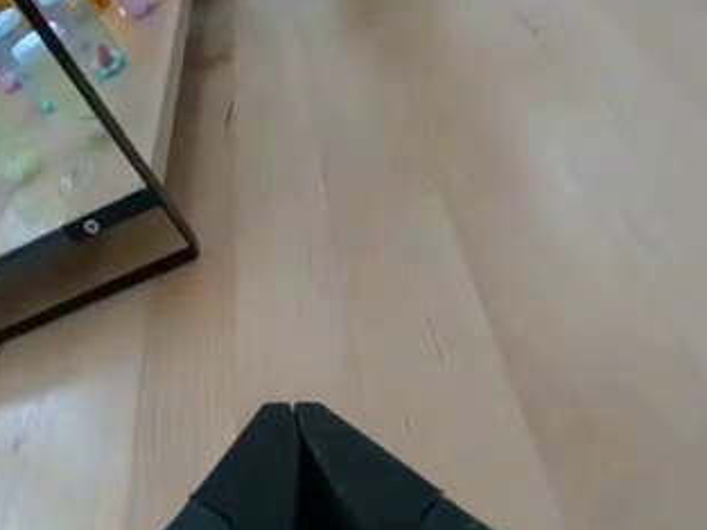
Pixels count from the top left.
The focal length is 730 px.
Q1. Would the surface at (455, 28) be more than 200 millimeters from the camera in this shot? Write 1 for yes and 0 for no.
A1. 1

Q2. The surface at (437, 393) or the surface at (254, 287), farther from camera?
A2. The surface at (254, 287).

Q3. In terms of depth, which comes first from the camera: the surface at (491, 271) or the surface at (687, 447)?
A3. The surface at (687, 447).

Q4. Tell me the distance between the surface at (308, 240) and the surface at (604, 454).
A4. 162 millimeters.

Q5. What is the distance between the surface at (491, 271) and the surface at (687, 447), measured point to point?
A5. 92 millimeters.

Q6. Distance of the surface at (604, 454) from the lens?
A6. 206 millimeters.

